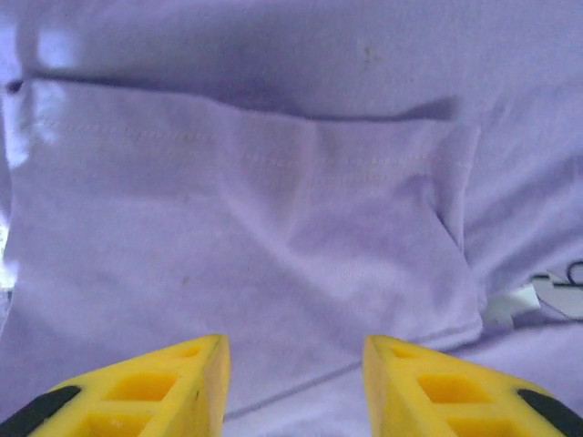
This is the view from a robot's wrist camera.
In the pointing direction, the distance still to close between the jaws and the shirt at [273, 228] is 5.6 cm.
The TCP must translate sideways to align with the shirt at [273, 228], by 0.9 cm to the left.
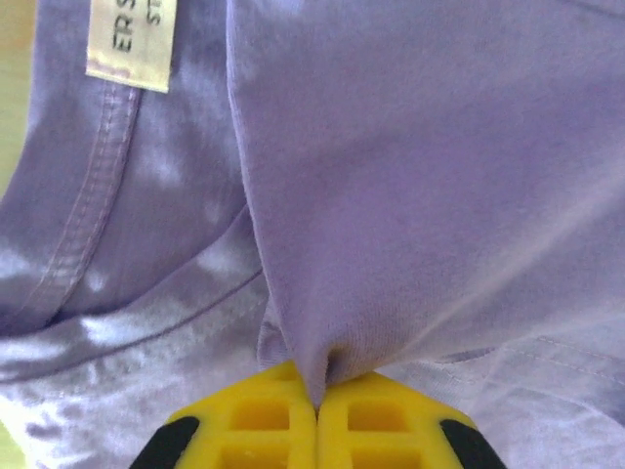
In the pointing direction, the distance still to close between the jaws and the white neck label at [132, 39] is 1.9 cm.
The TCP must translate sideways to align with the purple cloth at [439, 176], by 2.9 cm to the right.
